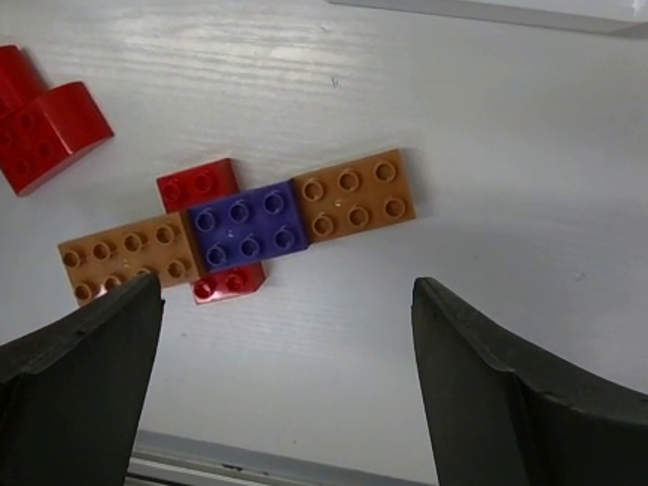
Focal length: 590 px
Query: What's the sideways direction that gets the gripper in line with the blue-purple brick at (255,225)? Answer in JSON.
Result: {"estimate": "left"}
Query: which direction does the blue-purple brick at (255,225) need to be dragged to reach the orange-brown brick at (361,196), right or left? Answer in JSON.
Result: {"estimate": "right"}
